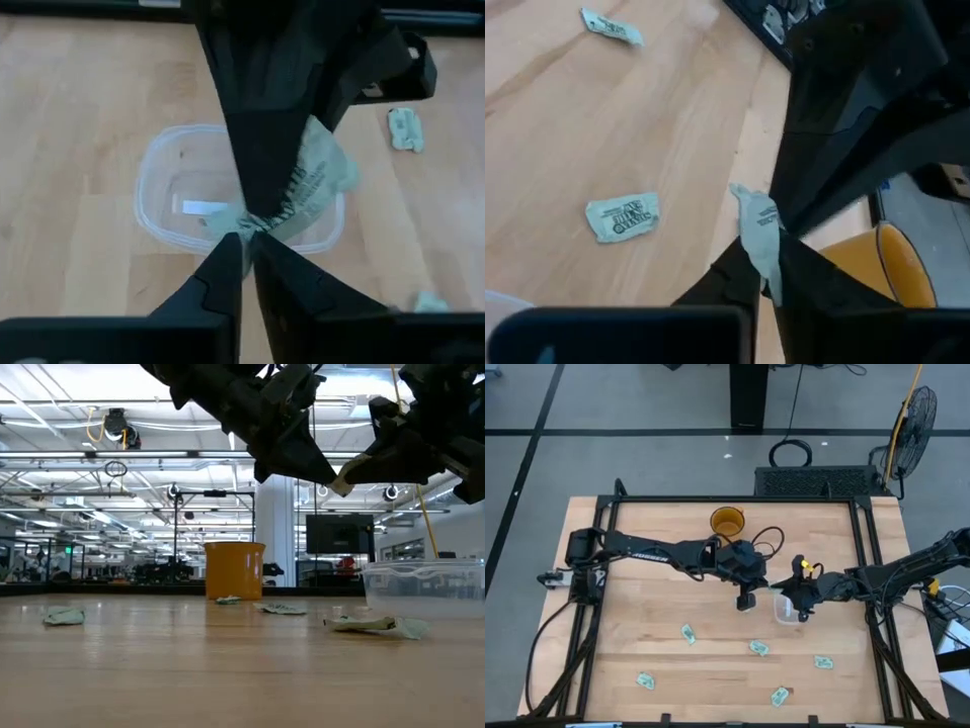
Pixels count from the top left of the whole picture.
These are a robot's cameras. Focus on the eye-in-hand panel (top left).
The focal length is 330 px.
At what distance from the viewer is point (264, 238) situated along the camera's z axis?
3.93 inches

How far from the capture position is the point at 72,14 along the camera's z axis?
14.13 inches

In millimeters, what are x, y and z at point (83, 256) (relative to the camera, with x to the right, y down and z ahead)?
(-118, 55, 232)

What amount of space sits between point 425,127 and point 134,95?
294mm

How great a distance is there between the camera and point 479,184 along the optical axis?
31.9 cm

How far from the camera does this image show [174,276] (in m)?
0.235

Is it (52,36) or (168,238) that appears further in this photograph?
(52,36)

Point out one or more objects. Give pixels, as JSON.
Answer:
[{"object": "clear tub", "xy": [159, 191]}]

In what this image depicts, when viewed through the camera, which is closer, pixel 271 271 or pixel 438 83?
pixel 271 271

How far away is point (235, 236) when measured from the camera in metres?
0.103

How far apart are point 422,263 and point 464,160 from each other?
0.126m

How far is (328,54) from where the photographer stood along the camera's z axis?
0.105 m

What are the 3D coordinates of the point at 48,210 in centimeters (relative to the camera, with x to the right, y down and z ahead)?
(-15.3, 2.3, 24.5)

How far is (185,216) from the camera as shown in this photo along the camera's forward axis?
25.8 cm

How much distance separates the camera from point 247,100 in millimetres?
107

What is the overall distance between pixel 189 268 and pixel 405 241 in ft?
0.580

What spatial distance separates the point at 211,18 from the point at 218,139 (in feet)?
0.524

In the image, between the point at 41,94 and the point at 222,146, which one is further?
the point at 41,94
